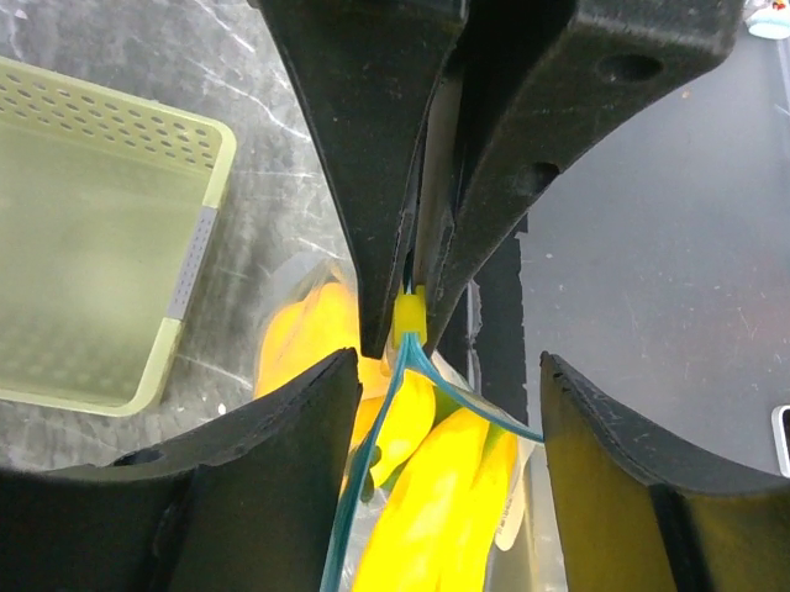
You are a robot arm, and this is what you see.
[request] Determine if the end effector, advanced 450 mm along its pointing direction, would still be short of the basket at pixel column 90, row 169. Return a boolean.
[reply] False
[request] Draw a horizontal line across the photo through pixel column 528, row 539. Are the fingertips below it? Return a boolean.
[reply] False
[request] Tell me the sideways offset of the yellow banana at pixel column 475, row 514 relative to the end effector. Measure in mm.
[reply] 9 right
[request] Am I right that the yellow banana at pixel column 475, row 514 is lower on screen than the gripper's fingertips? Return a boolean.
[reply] True
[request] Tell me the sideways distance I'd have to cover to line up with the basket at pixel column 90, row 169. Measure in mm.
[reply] 297 left
